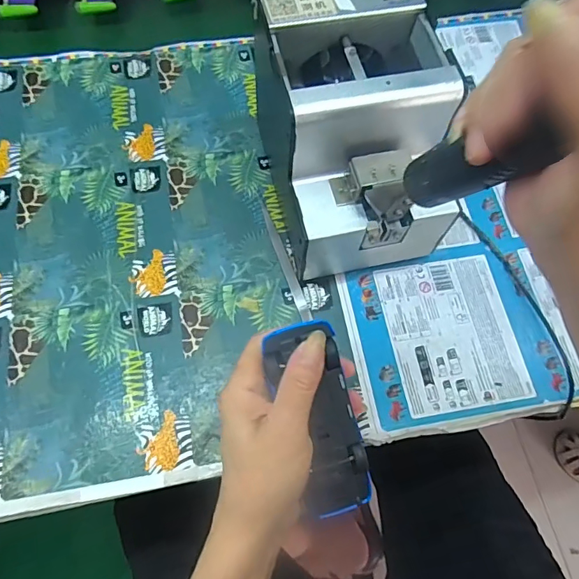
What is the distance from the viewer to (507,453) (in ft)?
3.583

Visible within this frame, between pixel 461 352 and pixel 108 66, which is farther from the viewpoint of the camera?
pixel 108 66

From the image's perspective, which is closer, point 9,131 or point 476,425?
point 476,425

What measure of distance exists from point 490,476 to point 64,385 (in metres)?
0.465

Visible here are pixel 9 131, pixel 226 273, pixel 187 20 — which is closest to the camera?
pixel 226 273

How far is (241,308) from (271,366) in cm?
10.3

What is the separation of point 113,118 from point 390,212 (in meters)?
0.307

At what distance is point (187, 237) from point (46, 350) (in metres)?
0.152

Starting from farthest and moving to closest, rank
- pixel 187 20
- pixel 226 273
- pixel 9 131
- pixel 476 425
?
pixel 187 20, pixel 9 131, pixel 226 273, pixel 476 425

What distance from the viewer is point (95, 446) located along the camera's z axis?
350 mm

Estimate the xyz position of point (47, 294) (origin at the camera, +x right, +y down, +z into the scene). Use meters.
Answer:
(-0.210, 0.004, 0.391)

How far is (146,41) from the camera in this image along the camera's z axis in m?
0.554

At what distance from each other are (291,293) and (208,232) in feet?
0.324

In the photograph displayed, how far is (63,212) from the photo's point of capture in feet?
1.387

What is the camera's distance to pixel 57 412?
1.166 feet

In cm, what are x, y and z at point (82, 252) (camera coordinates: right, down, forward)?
(-18.6, -3.3, 40.7)

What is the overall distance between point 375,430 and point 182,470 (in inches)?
6.05

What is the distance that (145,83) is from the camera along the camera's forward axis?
0.485 meters

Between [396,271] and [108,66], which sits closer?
[396,271]

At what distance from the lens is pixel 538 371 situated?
1.268 ft

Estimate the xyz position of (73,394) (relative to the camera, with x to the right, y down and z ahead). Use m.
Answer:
(-0.173, 0.084, 0.361)

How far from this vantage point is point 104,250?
16.10 inches

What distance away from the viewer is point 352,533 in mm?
869
